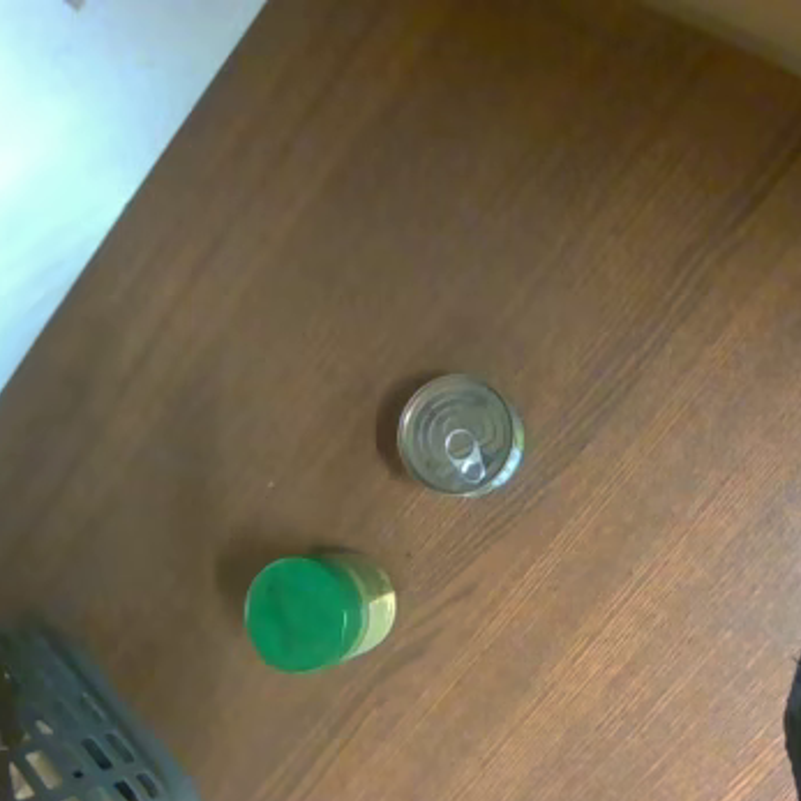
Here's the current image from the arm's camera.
[request] Next: overall length of the green-lidded jar located at (324, 601). Measure in cm.
[reply] around 9.3 centimeters
[request] Judging by the image, how wide do you think the green-lidded jar located at (324, 601) is, in cm?
[reply] Something like 6.3 centimeters.
[request] Camera-to-green-lidded jar located at (324, 601) range, in cm?
[reply] Its depth is about 42.2 centimeters.
